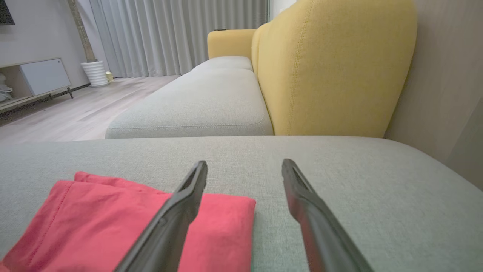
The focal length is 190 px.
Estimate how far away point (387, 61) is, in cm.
41.6
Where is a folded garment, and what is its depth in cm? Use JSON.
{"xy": [113, 215], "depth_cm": 17.1}
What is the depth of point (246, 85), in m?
0.944
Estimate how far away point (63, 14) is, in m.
2.480
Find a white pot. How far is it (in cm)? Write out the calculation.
Location: (96, 73)
Edge pixels: (87, 76), (105, 70)
Size in the image = sqrt((105 - 87)^2 + (76 - 70)^2) = 19 px
True size: about 27.9 cm
Distance = focal length * true size / size in the image = 190 * 27.9 / 19 = 279.0 cm
